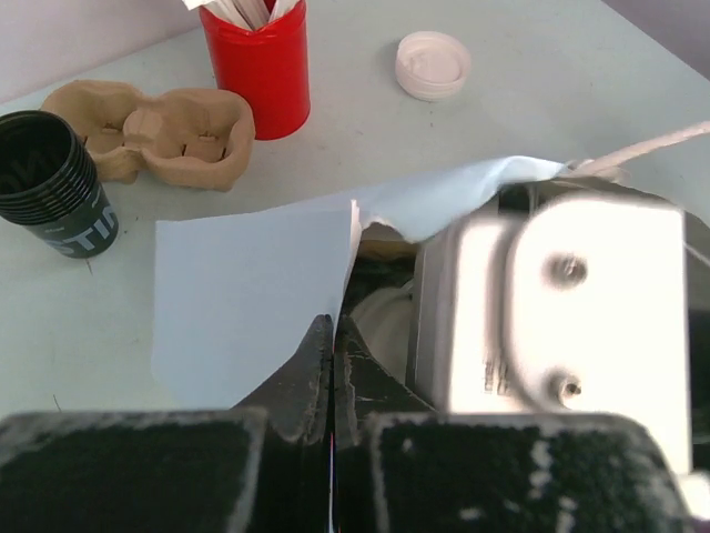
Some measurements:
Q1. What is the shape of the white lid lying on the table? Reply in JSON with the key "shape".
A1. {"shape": "round"}

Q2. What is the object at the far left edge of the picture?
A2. It is a stack of dark cups with pale lettering on the side.

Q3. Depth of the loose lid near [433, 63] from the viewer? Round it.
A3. 60 cm

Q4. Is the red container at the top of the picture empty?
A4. No, it has pale, thin items standing in it.

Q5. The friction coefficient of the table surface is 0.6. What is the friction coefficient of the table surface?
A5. The friction coefficient of the table surface is 0.6.

